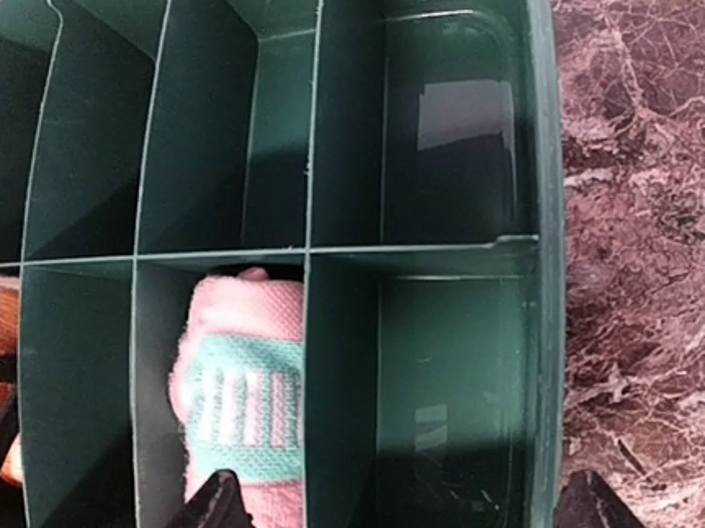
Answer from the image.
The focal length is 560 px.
In 3D, how far are the fingertips from the green divided tray at (x=59, y=151)? Roughly is fine. Answer: ~8 in.
